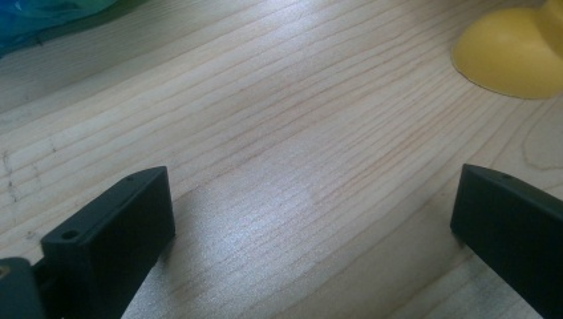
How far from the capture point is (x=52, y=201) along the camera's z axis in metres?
0.099

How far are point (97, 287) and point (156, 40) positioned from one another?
11.5 cm

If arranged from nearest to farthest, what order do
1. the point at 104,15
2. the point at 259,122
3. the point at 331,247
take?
the point at 331,247 → the point at 259,122 → the point at 104,15

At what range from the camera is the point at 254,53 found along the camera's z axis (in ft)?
0.429

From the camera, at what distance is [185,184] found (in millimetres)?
103

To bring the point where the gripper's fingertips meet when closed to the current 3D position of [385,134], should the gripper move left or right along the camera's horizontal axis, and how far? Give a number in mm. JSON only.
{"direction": "right", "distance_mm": 31}

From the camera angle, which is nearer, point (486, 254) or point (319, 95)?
point (486, 254)

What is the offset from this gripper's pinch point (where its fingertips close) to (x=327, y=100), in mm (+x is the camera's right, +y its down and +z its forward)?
(9, -31, 8)

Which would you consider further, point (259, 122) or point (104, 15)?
point (104, 15)

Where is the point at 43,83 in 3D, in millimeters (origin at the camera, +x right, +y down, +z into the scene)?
(-102, -32, 122)

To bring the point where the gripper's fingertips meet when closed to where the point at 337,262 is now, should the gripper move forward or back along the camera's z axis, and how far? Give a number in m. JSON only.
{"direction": "back", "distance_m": 0.020}

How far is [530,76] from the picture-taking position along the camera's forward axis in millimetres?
112

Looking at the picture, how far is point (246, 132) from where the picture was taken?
0.370 ft

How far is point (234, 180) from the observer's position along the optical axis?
104 millimetres

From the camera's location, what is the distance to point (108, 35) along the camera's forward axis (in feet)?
0.442

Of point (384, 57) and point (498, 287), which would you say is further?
point (384, 57)

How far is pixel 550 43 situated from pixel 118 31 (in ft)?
0.590

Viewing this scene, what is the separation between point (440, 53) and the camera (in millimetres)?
133

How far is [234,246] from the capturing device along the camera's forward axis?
0.309 feet

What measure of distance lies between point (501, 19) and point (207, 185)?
0.436ft

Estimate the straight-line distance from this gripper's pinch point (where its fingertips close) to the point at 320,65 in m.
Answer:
0.051

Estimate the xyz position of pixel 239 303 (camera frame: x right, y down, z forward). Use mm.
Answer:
(-12, 44, 87)

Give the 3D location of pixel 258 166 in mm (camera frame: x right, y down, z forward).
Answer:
(-8, 3, 107)

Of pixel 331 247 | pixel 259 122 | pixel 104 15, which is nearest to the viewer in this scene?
pixel 331 247

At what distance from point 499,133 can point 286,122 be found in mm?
86

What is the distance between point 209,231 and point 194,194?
0.014 meters

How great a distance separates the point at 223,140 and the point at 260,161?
1.7 centimetres
